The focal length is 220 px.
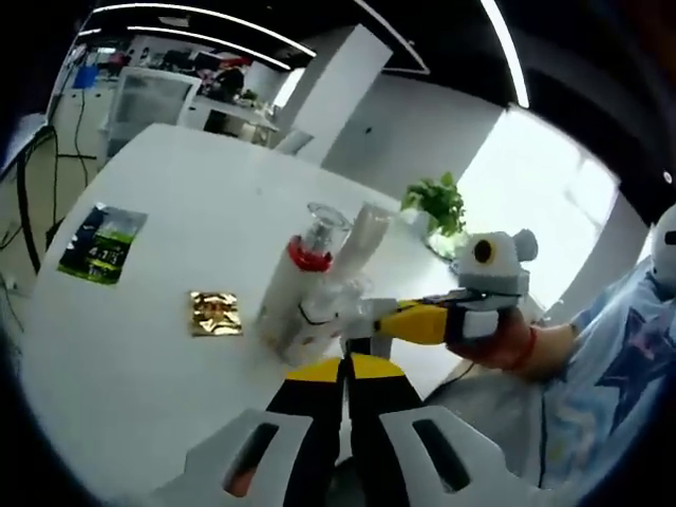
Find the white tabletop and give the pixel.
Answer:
(137, 349)

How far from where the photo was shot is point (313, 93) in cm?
228.9

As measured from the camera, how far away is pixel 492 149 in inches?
80.19

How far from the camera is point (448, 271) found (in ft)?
2.998

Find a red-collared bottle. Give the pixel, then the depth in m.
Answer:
(299, 277), 0.197 m

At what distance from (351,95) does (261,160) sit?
251.8 cm

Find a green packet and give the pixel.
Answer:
[101,242]

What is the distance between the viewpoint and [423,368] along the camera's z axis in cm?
33.7

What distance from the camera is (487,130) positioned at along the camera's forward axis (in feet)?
6.746

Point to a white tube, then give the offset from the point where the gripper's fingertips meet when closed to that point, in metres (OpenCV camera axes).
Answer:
(364, 241), offset (0.025, -0.062, 0.096)

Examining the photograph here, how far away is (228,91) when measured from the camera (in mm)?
2674

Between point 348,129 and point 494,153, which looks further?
point 348,129

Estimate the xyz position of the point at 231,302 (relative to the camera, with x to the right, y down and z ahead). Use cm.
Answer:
(-14.0, 6.2, 25.6)

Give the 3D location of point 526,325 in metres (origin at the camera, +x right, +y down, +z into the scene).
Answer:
(0.214, 0.084, 0.184)

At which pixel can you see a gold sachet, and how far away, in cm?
[216,313], 23.0 cm

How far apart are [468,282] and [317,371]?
192 millimetres

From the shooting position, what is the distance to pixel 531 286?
1730 millimetres

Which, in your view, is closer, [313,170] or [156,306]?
[156,306]

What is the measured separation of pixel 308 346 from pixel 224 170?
56.3 cm

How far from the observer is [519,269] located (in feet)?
0.540

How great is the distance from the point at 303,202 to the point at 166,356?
0.577 m
